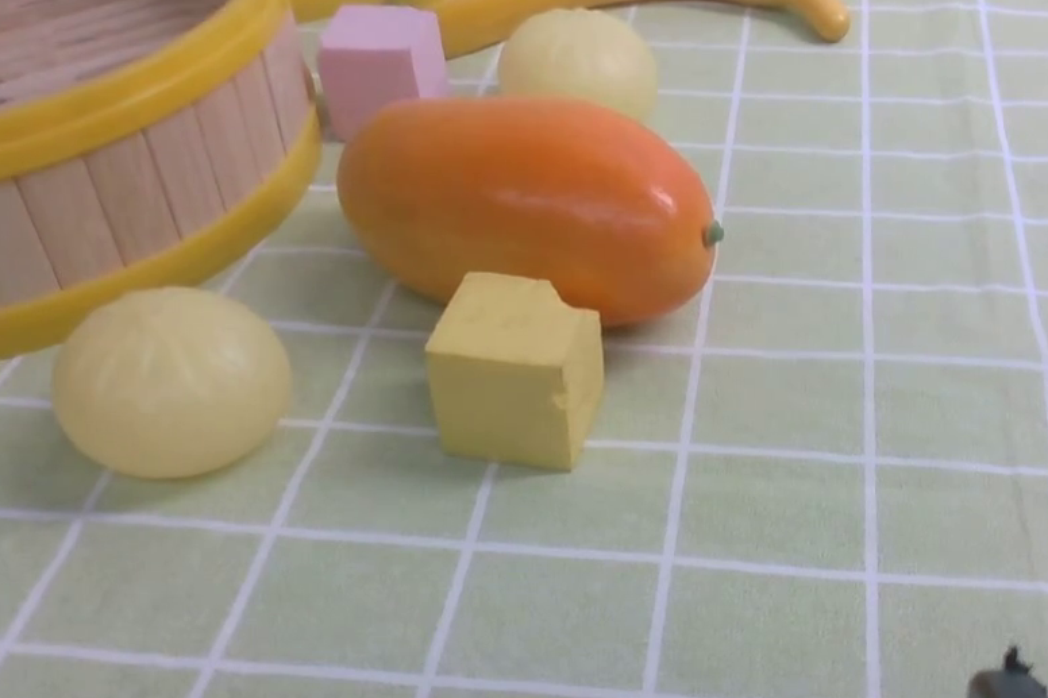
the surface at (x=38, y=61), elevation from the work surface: 0.029 meters
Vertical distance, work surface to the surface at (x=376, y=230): 0.027 meters
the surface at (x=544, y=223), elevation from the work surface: 0.042 meters
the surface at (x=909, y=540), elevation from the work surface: 0.000 meters
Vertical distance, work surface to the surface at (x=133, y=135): 0.052 meters
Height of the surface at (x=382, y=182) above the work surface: 0.039 meters
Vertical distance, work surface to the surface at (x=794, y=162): 0.000 meters
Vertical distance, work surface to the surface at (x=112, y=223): 0.030 meters
